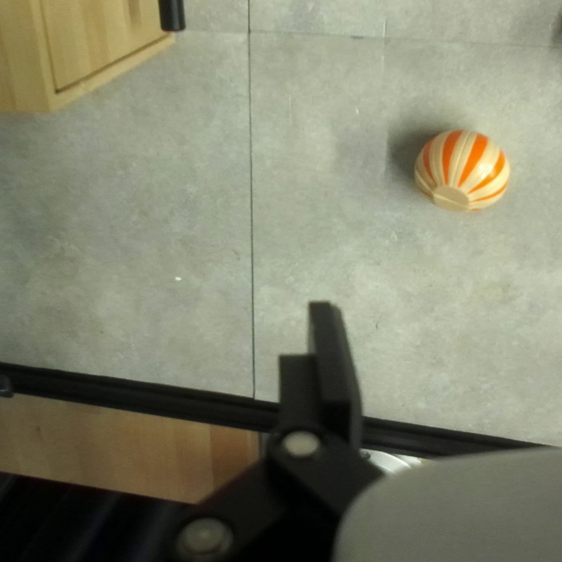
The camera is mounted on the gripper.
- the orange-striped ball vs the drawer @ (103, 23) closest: the drawer
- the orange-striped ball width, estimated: 2 inches
